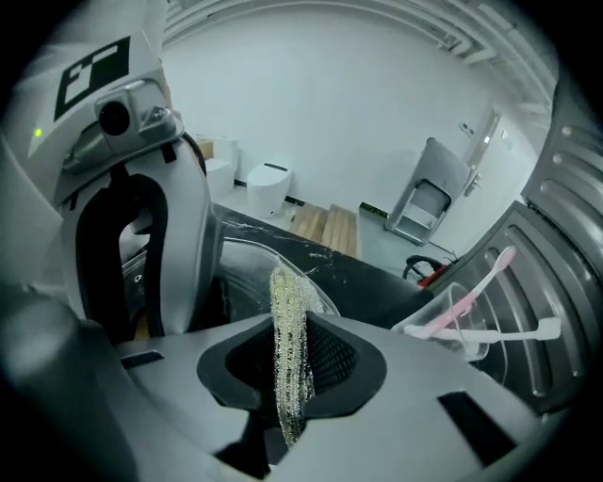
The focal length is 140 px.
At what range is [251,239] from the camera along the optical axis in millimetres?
213

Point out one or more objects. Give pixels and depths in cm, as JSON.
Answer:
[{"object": "scourer", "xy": [290, 320], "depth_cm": 8.2}]

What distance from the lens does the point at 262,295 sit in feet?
0.509

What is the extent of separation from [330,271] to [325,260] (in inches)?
0.82

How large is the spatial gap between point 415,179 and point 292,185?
1.455 metres

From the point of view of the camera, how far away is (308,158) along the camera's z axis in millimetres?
1567

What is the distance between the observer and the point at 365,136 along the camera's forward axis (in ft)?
4.119

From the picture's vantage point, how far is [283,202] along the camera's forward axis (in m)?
1.874

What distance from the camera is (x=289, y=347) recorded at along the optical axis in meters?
0.073

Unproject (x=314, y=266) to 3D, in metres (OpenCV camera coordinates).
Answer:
(0.022, 0.040, 0.207)

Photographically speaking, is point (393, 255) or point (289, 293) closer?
point (289, 293)

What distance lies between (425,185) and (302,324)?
1778 mm

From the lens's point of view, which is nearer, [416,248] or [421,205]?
[421,205]

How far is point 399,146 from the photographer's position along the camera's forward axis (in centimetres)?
118.5

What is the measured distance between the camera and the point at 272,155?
1635 millimetres

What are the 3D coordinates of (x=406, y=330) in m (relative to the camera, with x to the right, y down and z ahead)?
(0.140, 0.119, 0.141)

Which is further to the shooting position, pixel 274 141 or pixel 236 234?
pixel 274 141

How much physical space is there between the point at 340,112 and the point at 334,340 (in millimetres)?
1849
